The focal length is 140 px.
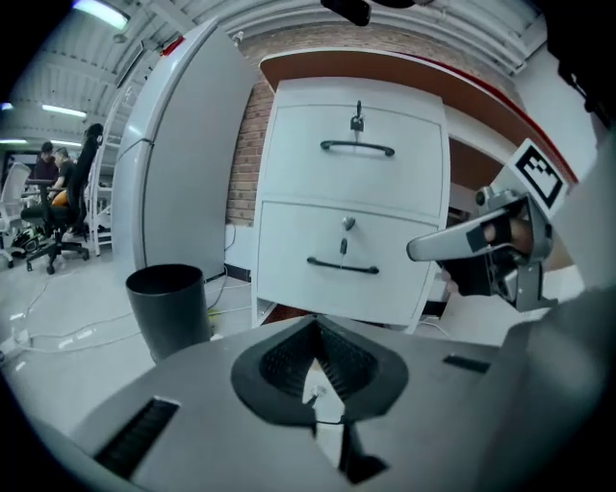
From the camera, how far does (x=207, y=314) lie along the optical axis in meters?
0.379

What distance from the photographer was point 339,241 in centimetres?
22.8

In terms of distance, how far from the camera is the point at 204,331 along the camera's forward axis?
0.347 meters

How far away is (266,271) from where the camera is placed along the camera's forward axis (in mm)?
261

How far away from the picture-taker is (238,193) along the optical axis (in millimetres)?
832

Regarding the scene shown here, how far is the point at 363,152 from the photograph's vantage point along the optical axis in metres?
0.201

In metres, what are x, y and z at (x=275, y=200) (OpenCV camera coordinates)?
(-0.058, -0.076, 0.238)

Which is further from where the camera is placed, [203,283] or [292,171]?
[203,283]

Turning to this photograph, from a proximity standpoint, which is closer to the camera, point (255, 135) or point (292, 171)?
point (292, 171)

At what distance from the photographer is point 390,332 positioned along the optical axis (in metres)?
0.072

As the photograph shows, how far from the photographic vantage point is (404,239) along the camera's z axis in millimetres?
207

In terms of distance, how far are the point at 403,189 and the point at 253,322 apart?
387 millimetres

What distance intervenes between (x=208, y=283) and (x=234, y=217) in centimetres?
44.1

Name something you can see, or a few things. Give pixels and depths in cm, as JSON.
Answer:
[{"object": "brick wall", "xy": [243, 164], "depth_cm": 79.6}]

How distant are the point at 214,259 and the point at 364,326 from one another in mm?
939

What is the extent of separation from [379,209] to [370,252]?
6.8cm

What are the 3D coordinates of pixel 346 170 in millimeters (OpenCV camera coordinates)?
(56, -116, 210)

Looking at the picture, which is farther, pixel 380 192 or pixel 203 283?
pixel 203 283
